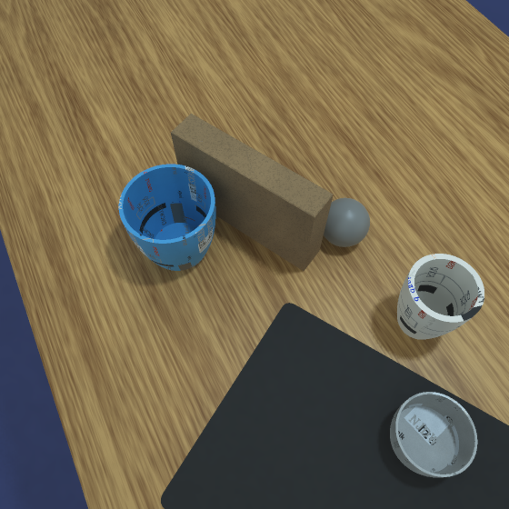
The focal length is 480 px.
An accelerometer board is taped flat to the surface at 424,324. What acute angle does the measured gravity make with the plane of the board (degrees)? 4
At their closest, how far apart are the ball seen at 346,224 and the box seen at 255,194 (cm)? 0.6
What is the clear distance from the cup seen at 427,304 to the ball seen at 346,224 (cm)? 6.1
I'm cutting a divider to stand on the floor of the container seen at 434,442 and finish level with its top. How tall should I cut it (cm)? 3.1
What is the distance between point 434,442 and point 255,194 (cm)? 25.3
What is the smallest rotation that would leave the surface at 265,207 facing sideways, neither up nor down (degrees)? 0
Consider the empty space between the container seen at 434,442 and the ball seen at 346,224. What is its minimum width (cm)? 14.7
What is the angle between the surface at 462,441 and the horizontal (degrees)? 82
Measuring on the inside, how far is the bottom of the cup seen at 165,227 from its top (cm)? 7.5
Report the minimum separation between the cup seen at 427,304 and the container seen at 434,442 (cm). 4.7
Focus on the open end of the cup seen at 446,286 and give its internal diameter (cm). 5.0
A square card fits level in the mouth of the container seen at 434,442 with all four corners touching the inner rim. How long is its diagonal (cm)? 5.8
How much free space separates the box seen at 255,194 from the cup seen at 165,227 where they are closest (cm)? 0.8
